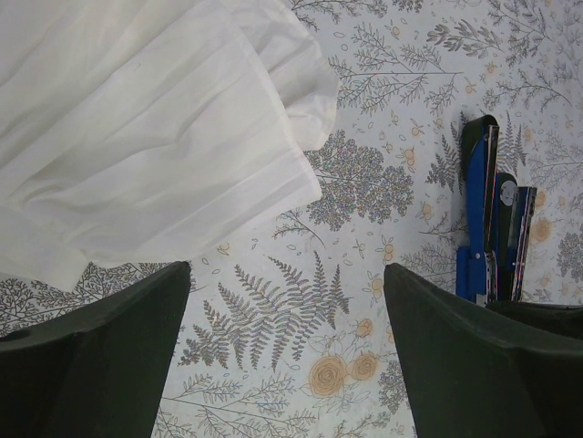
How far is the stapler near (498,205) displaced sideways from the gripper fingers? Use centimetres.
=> 22.8 centimetres right.
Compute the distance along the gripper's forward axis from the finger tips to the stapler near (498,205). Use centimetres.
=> ~17.8 centimetres.
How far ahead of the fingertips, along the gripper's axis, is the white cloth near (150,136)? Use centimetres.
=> ~11.3 centimetres.
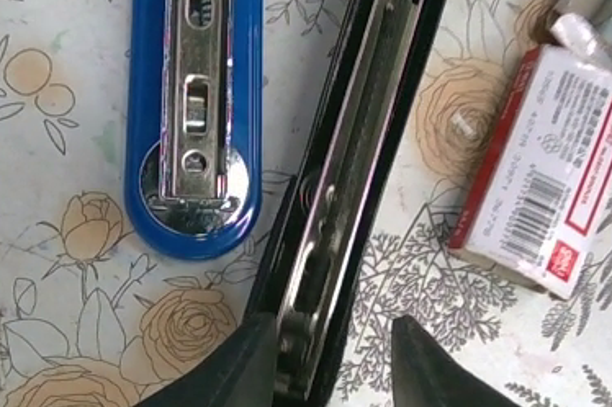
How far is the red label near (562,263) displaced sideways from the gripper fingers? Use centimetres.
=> 6.7 centimetres right.
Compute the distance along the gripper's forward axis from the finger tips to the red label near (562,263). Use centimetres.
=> ~3.4 centimetres.
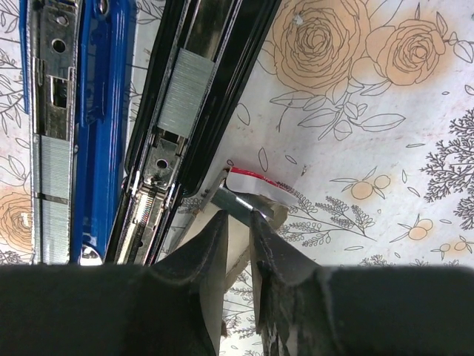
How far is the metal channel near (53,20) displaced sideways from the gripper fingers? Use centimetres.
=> 5.8 centimetres left.
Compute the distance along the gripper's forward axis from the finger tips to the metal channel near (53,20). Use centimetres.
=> ~1.4 centimetres.
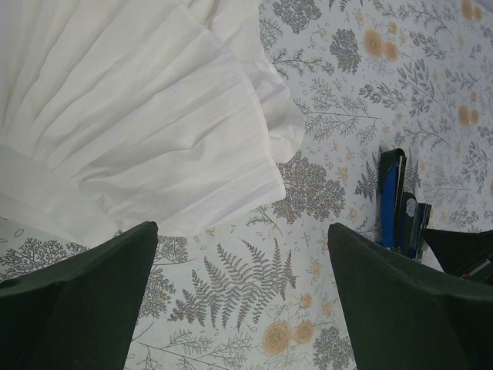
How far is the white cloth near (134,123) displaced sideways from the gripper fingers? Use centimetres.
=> 9.2 centimetres left.
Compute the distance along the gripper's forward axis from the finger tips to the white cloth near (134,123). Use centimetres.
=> ~12.4 centimetres.
